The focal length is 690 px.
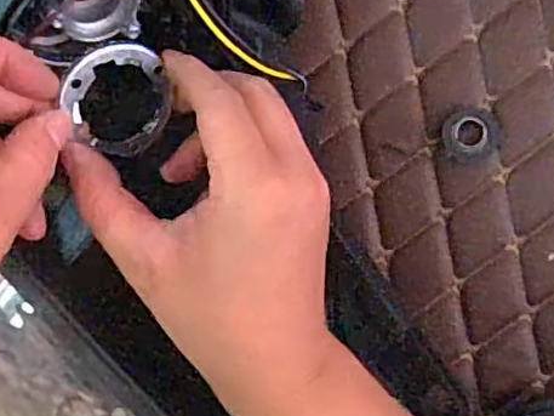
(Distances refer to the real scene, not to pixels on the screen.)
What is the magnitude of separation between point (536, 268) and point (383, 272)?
0.10 meters

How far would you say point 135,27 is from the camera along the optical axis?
344 millimetres

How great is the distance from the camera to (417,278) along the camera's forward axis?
1.459 feet

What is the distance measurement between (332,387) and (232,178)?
93mm

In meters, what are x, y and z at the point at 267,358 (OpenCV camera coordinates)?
(-0.003, 0.058, 0.271)

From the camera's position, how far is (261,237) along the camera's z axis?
0.845 feet

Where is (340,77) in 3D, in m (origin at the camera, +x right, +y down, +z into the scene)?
(0.042, -0.085, 0.440)

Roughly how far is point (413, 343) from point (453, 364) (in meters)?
0.03

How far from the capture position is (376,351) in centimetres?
44.7

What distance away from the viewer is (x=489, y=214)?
1.424 ft

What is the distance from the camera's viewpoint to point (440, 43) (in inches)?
16.77

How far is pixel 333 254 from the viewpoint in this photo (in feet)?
1.49

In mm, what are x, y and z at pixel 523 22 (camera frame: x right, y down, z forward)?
(154, -116, 413)

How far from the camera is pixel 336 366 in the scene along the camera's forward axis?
28.6 cm

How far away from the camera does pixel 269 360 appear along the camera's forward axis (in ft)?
0.89

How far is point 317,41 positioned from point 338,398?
24.5 centimetres
